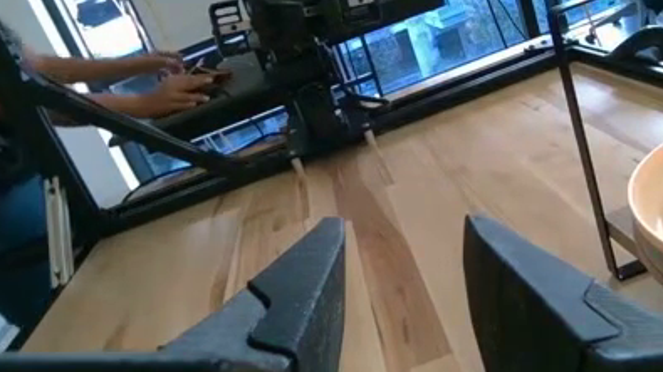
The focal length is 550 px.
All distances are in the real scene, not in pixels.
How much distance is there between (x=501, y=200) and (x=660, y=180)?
7.93 inches

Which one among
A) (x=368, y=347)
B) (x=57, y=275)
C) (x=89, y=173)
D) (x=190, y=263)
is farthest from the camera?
(x=89, y=173)

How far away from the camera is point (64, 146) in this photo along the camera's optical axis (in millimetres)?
760

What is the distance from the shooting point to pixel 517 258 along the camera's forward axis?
8.3cm

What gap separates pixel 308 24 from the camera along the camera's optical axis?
1.919 ft

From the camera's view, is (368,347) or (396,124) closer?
(368,347)

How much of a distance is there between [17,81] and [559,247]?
2.213 ft

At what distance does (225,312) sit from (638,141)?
1.699 ft

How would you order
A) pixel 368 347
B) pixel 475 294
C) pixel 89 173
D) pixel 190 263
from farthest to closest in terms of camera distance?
1. pixel 89 173
2. pixel 190 263
3. pixel 368 347
4. pixel 475 294

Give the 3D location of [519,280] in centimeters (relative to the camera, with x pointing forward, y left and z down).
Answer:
(7.7, -2.7, 1.3)

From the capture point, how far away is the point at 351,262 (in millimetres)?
495

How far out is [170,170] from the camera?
2.988 ft

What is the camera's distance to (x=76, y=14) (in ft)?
11.23

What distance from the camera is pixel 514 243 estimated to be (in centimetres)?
8.9

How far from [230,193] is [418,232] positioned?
0.36 meters

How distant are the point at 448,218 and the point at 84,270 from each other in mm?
482

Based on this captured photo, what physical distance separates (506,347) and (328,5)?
525mm

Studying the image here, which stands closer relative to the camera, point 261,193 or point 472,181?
point 472,181

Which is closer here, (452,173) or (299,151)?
(452,173)

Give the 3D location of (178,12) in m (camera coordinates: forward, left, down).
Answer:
(3.390, 0.961, -1.097)

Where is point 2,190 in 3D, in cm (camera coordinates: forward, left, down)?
(85.4, 50.5, 0.5)

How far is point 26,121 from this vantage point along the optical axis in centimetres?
72.5

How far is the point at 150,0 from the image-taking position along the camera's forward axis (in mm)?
3359
